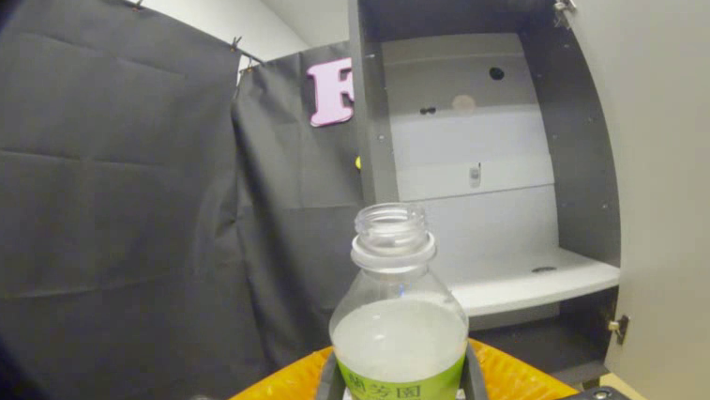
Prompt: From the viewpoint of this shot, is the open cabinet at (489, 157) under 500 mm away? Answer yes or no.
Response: No

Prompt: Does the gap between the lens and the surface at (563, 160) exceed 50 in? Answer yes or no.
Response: No

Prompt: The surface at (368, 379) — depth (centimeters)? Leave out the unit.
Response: 10.3

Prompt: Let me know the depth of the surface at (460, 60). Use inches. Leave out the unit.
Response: 25.4

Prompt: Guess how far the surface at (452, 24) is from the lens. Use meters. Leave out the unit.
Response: 0.582

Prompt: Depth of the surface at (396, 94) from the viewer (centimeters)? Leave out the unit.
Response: 68.4

